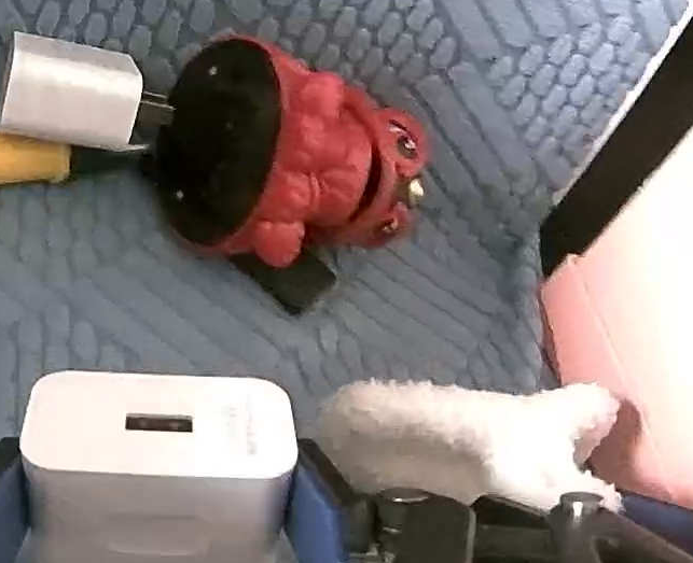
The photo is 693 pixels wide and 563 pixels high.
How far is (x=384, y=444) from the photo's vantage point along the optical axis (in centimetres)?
21.3

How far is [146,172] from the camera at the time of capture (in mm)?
294

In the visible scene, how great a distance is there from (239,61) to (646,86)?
0.631 feet

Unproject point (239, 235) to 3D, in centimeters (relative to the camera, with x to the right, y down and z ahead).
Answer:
(-3.5, -1.5, 26.3)

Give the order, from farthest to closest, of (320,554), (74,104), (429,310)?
(429,310), (74,104), (320,554)

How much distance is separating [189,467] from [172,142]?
0.177 metres

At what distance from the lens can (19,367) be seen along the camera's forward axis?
22.1 cm

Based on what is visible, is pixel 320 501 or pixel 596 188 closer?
pixel 320 501

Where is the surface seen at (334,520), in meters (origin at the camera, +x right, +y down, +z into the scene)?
(-0.001, 0.033, 0.110)

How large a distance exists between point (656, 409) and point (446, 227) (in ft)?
0.403

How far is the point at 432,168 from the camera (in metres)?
0.336

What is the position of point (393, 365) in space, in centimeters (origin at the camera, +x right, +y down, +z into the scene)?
(1.8, 3.1, 29.8)

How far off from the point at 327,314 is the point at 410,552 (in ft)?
0.691

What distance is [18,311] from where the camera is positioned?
0.233m

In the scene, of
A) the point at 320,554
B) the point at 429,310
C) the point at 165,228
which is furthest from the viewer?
the point at 429,310

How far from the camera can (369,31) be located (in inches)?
11.36

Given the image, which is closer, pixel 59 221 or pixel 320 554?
pixel 320 554

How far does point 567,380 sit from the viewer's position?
34.4 centimetres

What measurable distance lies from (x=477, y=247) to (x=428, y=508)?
0.891ft

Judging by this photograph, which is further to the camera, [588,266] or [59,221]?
[588,266]

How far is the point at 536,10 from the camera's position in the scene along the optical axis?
287mm

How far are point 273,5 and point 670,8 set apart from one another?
0.158 m

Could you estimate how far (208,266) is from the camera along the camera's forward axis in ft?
0.940
